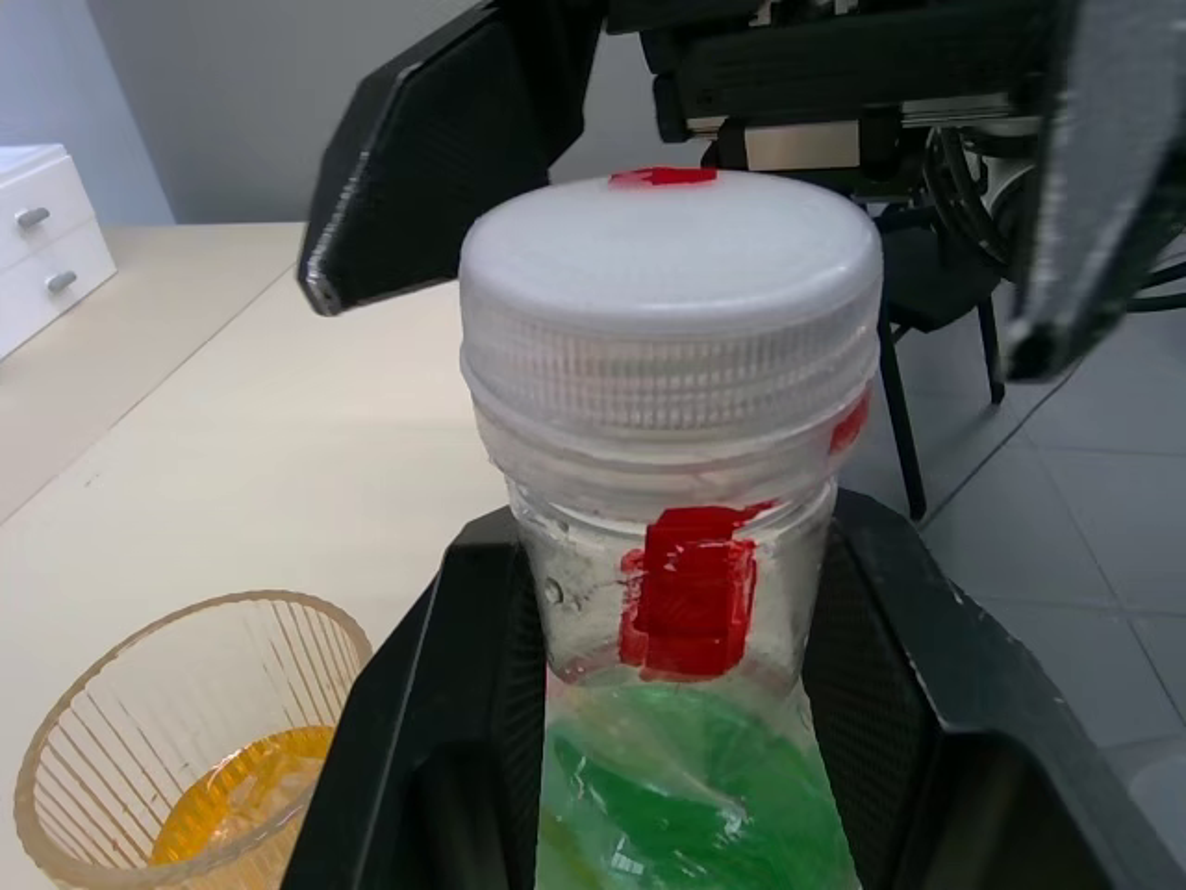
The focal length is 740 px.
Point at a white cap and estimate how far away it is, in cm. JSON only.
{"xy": [664, 319], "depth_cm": 5.2}
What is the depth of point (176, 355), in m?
0.486
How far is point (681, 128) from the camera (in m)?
0.118
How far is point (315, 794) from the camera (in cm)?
5.8
